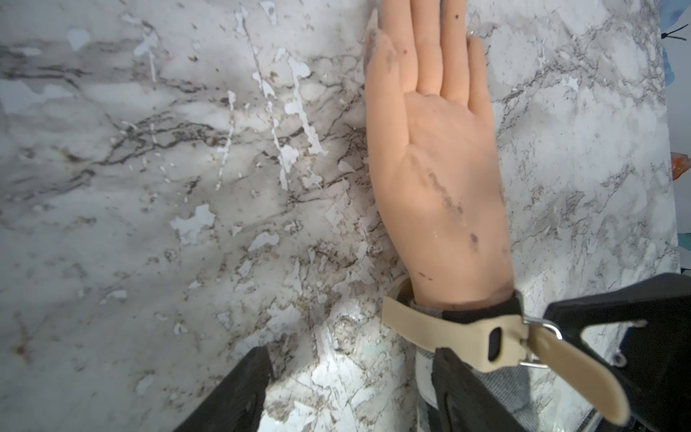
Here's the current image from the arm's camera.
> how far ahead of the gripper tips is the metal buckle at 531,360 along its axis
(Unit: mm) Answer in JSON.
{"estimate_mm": 9}
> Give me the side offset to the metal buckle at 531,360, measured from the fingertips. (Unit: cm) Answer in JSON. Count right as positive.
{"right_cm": 8.4}
